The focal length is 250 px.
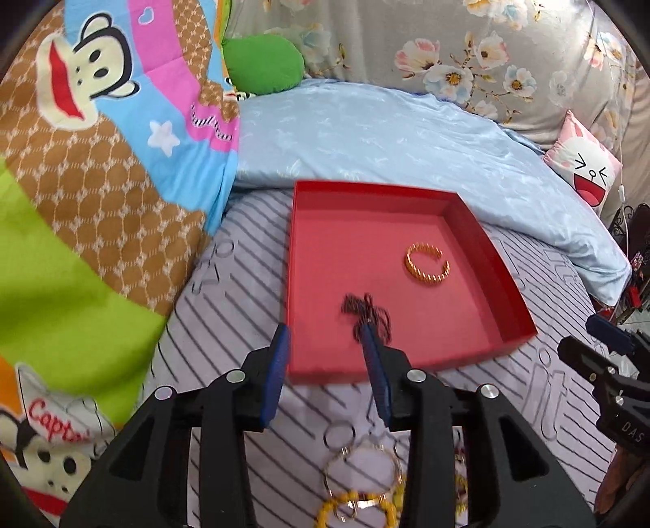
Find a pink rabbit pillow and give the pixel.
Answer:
(585, 171)

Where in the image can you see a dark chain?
[368, 311]

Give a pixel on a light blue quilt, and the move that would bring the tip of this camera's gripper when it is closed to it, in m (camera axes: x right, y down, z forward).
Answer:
(386,138), offset (0.129, -0.297, 0.336)

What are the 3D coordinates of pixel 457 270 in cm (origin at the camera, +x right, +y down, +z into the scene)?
(16.9, 0.8, 28.8)

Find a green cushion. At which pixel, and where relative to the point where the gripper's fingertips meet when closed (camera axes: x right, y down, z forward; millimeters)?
[264,63], offset (-206, -721, 505)

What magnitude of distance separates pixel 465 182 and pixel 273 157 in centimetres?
33.6

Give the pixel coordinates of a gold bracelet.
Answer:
(427, 263)

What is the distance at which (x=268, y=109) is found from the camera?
1.822 feet

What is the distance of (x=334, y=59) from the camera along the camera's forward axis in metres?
0.753

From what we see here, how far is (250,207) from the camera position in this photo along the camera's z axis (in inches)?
13.25

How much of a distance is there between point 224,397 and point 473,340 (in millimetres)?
250

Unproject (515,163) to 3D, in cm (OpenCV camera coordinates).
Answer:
(58.3, -30.9, 55.3)

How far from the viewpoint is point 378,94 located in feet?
2.514

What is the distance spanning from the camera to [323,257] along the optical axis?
28.6 centimetres

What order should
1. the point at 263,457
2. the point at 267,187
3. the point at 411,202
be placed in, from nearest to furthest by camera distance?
the point at 263,457 < the point at 411,202 < the point at 267,187

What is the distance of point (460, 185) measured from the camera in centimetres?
37.5

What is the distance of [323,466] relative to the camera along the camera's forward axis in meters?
0.146

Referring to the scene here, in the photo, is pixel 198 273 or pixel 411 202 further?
pixel 411 202

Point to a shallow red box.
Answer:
(479, 260)

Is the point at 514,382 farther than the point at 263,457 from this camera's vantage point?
Yes

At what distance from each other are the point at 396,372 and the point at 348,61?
3.564 feet

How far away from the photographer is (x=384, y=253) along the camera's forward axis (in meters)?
0.298

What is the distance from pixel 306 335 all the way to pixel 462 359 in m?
0.140
